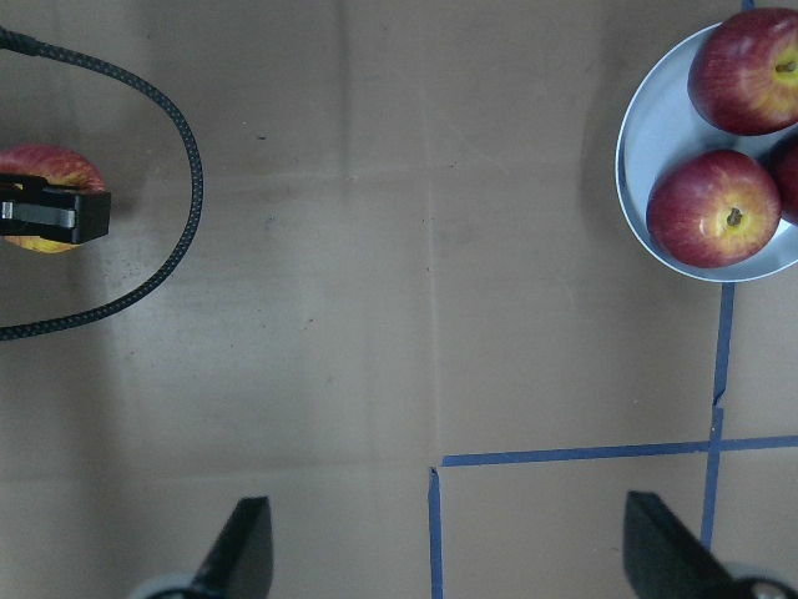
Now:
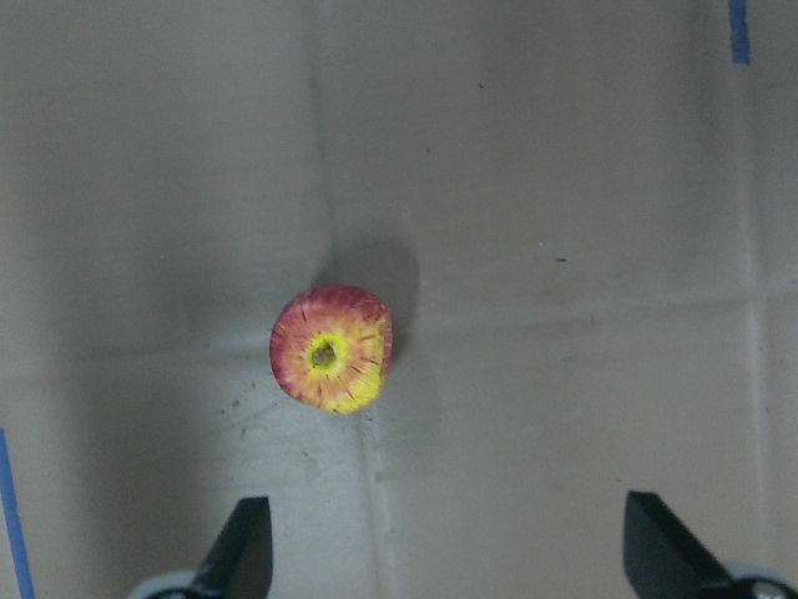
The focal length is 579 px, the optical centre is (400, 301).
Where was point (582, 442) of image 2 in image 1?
[282, 289]
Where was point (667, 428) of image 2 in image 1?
[349, 281]
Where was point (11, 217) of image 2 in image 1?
out of view
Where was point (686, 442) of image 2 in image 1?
[364, 292]
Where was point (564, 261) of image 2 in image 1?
[263, 138]
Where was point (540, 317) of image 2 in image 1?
[245, 185]
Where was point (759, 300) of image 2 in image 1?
[423, 179]
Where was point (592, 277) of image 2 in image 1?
[287, 153]
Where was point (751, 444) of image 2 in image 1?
[415, 297]
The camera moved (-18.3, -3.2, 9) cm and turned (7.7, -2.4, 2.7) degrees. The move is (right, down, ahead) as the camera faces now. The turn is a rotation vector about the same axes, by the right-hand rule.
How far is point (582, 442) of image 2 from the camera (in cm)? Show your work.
Match in image 1: (282, 289)
Lens distortion: small
With the camera's turn undone = (282, 289) rotated by (-7.7, 2.4, -2.7) degrees = (308, 372)
Shift in x = 308 - 582 = -274 px
Pixels from centre = 308 - 400 = -92 px
Depth = (focal length * move right - pixels from centre * move ahead) / shift = (579 * (-18.3) - (-92) * 9) / (-274) = (-10595.7 - (-828)) / (-274) = -9767.7 / (-274) = 35.6 cm
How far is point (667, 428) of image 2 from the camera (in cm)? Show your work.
Match in image 1: (349, 281)
Lens distortion: small
With the camera's turn undone = (349, 281) rotated by (-7.7, 2.4, -2.7) degrees = (374, 361)
Shift in x = 374 - 667 = -293 px
Pixels from centre = 374 - 400 = -26 px
Depth = (focal length * move right - pixels from centre * move ahead) / shift = (579 * (-18.3) - (-26) * 9) / (-293) = (-10595.7 - (-234)) / (-293) = -10361.7 / (-293) = 35.4 cm
